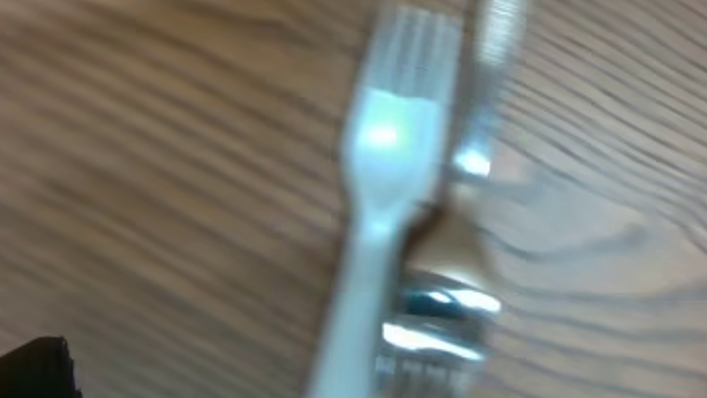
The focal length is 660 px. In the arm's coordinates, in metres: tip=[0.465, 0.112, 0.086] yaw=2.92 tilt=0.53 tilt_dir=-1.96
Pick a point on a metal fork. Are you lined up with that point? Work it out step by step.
Metal fork: at (433, 352)
Where the gripper would land: (363, 280)
Error right in the picture ≈ 0.020 m
Error up in the picture ≈ -0.021 m
Picture right, in the arm's axes = (cos(yaw), sin(yaw)) = (cos(2.92), sin(2.92)) = (-0.976, 0.220)
Picture up, in the arm's axes = (-sin(yaw), cos(yaw)) = (-0.220, -0.976)
Move = error right × picture right + error up × picture up = 0.020 × (-0.976, 0.220) + (-0.021) × (-0.220, -0.976) = (-0.015, 0.025) m
Goal = tip + move = (0.465, 0.112) + (-0.015, 0.025) = (0.450, 0.137) m
Length of the move = √((-0.015)² + 0.025²) = 0.029 m
Lined up (within 0.02 m)? 0.029 ≥ 0.02, so no
